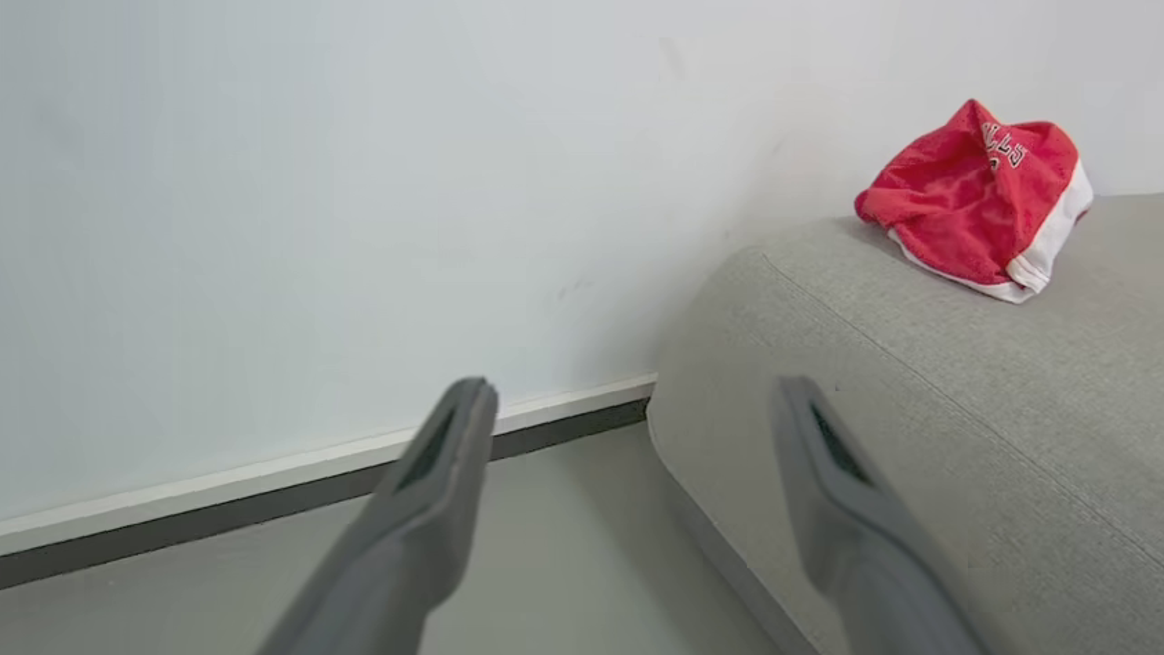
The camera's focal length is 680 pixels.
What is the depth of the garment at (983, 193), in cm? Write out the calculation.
Actual size ≈ 14.3 cm
Opposite edges: (903, 150), (1065, 238)
Size in pixels = √((1065 - 903)² + (238 - 150)²) = 184 px
Depth = focal length · actual size / size in pixels = 680 · 14.3 / 184 = 52.8 cm
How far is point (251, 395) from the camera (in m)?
0.542
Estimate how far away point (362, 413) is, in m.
0.611
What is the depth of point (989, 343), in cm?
45.0
